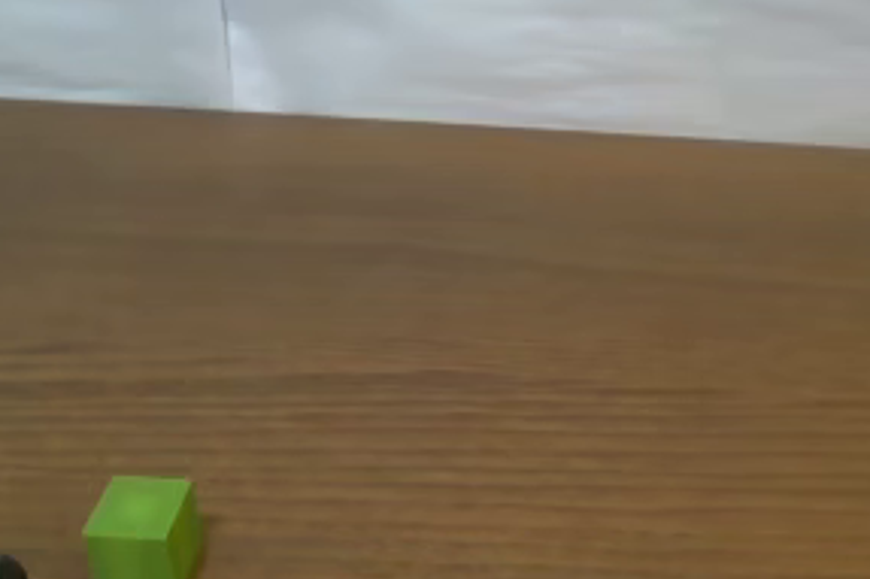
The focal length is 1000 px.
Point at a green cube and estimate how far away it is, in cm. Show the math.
Pixel: (143, 525)
Edges: (86, 536), (201, 536)
Size in the image = 201 - 86 = 115 px
Real size: about 3.5 cm
Depth = focal length * real size / size in the image = 1000 * 3.5 / 115 = 30.4 cm
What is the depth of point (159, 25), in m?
0.631
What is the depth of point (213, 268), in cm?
49.0
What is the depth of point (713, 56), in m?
0.620
